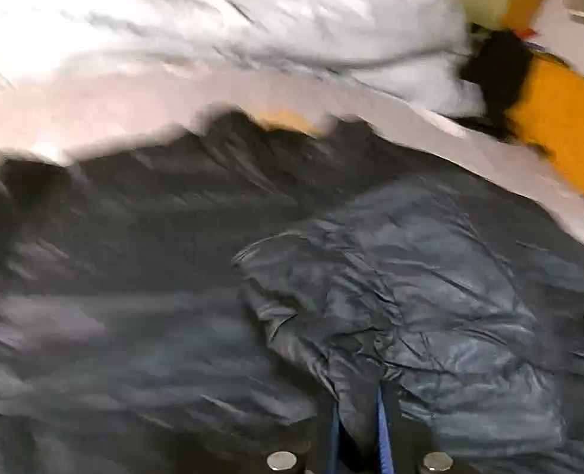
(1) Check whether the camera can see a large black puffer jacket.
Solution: Yes.
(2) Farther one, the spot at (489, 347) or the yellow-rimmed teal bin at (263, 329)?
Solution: There isn't a yellow-rimmed teal bin in this view.
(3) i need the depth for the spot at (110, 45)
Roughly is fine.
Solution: Roughly 447 mm.
